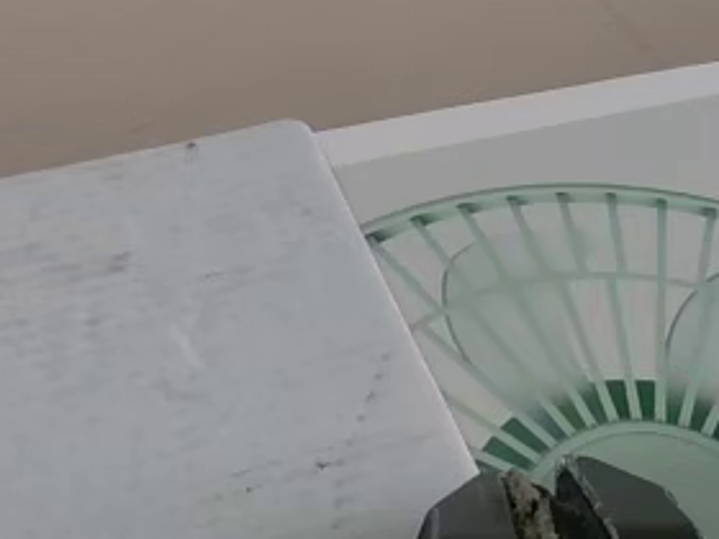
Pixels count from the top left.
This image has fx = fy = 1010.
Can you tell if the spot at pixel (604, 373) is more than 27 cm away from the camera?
No

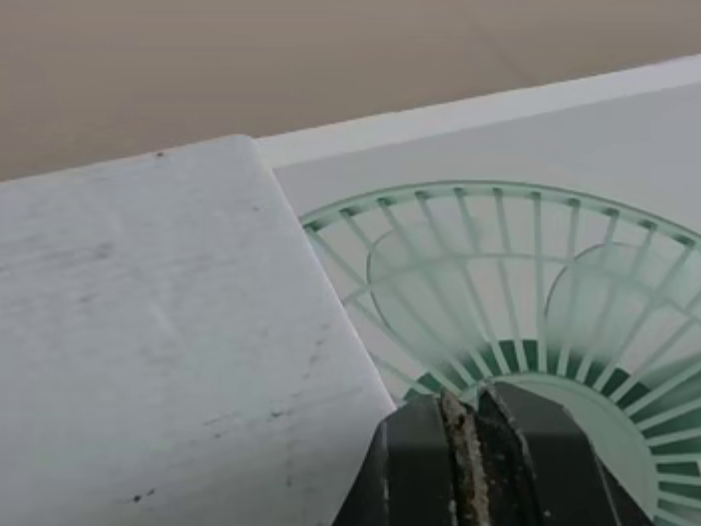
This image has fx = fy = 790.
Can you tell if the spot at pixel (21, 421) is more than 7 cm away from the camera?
Yes

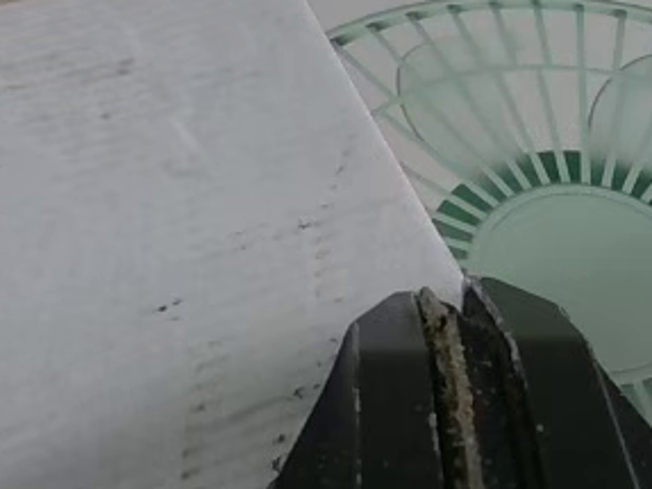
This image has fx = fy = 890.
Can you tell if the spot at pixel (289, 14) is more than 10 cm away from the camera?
Yes

